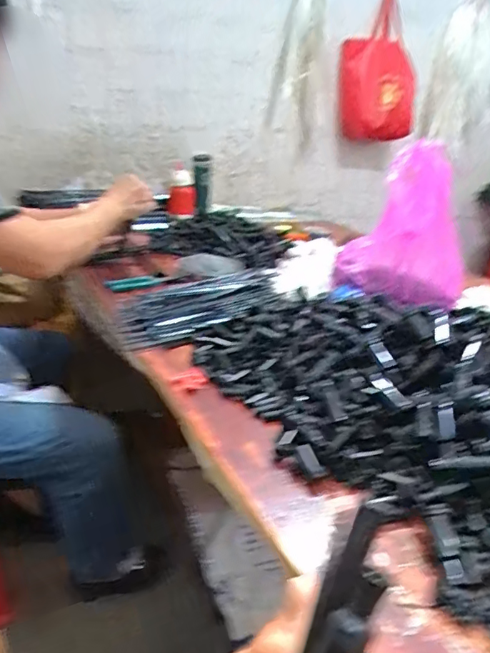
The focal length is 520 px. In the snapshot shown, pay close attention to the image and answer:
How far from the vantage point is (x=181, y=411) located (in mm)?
628

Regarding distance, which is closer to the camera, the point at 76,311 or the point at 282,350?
the point at 282,350

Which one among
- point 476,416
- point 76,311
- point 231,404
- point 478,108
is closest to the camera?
point 476,416

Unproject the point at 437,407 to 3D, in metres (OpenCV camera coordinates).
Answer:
(0.204, 0.086, 0.545)

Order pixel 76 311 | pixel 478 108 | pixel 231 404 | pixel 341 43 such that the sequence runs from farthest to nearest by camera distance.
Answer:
pixel 478 108 → pixel 341 43 → pixel 76 311 → pixel 231 404

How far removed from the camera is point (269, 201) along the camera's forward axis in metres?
1.92

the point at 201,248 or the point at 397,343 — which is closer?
the point at 397,343

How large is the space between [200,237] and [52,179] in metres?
0.69

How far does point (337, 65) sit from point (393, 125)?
29.1 cm

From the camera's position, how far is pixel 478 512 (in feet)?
1.54

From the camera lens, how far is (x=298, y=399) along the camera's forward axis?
2.055 ft

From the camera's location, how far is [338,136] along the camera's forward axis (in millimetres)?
1896

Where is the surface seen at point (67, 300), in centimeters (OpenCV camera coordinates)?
(-48.9, -7.2, 142.0)

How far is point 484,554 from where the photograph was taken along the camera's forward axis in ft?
1.40

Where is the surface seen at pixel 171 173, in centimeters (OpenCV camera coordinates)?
(-23.6, -49.0, 164.7)

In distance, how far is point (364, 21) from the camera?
1653 millimetres

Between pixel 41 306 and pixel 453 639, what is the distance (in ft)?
4.30

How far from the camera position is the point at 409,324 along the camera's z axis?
0.66 meters

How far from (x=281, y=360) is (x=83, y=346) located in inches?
29.62

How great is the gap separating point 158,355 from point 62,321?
82.5 cm

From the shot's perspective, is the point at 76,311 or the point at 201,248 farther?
the point at 76,311

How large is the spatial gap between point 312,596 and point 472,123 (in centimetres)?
212.5

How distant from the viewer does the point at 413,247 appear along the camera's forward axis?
0.86m
